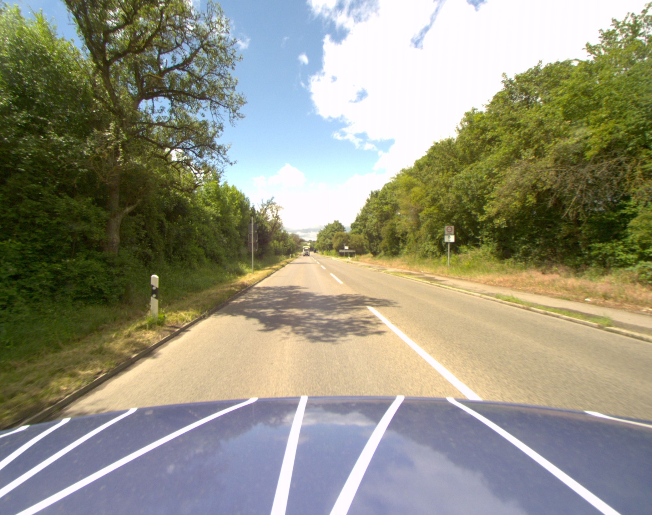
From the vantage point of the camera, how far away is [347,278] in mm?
16493

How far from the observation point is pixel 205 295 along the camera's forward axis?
10.7 m

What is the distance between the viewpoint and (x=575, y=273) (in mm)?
11155

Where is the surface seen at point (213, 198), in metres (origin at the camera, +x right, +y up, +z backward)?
(-9.79, 5.13, -23.85)

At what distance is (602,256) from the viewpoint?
10.9 meters

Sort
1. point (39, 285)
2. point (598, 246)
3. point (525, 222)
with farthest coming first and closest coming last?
point (525, 222) → point (598, 246) → point (39, 285)

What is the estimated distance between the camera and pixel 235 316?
7587 millimetres

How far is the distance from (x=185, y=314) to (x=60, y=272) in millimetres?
3283

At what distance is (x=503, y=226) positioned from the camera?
14.0 m

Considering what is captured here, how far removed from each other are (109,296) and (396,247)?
28076 mm

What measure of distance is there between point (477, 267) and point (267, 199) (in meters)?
29.2

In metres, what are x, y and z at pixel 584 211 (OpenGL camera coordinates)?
(8.26, 1.47, -9.81)

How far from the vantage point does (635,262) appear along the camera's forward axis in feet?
31.3

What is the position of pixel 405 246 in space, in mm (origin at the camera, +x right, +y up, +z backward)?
(8380, 1201, -31139)

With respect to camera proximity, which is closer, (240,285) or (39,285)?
(39,285)

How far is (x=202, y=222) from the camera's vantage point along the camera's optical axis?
18362 mm

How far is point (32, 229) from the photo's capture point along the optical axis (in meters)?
6.49

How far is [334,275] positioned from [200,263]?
27.3 feet

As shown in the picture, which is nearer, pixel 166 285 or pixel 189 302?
pixel 189 302

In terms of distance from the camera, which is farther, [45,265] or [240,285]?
[240,285]

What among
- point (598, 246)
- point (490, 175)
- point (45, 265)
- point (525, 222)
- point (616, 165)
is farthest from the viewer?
point (525, 222)

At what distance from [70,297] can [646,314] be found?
1428 centimetres

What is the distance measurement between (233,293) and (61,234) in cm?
533
